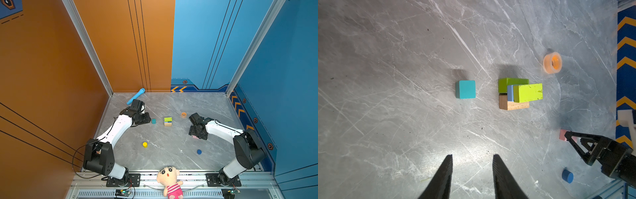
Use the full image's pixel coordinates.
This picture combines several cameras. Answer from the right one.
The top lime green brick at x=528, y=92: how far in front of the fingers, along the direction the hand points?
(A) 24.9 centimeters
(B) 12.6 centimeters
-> B
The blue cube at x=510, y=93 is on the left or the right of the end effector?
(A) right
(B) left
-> A
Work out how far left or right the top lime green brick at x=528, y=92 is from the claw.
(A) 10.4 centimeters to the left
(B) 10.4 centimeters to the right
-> B
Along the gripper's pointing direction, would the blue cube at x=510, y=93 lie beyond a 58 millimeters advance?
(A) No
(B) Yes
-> B
